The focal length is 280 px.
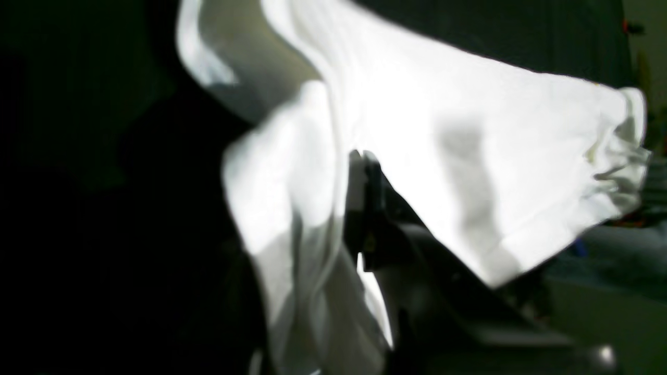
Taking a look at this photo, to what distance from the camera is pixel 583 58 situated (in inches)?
15.72

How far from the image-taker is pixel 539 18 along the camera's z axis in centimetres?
30.9

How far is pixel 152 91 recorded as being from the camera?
103 mm

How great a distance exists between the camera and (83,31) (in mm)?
91

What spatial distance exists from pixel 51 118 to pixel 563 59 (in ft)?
1.57

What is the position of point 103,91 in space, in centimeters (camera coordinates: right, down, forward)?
(-8.0, -3.4, 9.5)

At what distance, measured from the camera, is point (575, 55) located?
1.243 ft

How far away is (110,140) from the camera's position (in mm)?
96

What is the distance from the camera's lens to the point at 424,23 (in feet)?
0.64

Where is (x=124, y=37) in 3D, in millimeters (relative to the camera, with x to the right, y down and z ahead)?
(-76, -54, 98)

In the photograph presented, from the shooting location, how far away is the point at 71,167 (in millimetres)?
90

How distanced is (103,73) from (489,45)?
0.881ft

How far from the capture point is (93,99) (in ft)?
0.30

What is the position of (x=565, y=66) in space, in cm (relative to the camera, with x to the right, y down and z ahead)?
(28.6, -15.7, 35.4)
